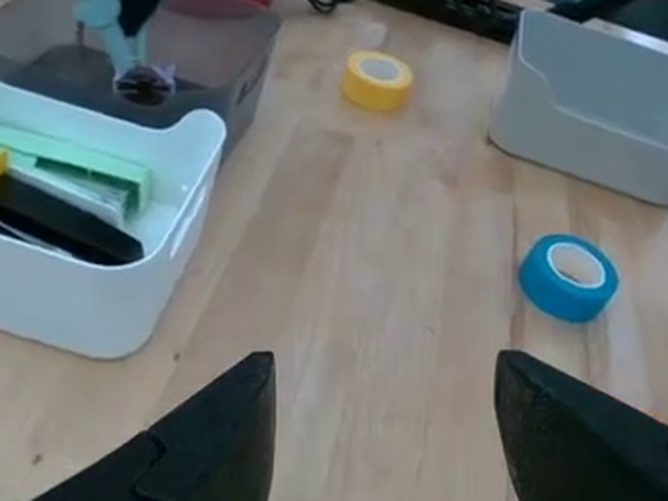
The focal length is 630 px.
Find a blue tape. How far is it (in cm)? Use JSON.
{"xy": [567, 298], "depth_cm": 41.8}
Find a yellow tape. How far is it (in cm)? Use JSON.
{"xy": [379, 78], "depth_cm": 55.1}
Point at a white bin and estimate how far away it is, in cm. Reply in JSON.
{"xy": [80, 305], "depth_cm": 29.3}
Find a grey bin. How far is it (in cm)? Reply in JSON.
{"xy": [12, 0], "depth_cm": 45.1}
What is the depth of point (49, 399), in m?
0.311
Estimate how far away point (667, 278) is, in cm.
48.7
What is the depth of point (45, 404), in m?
0.308
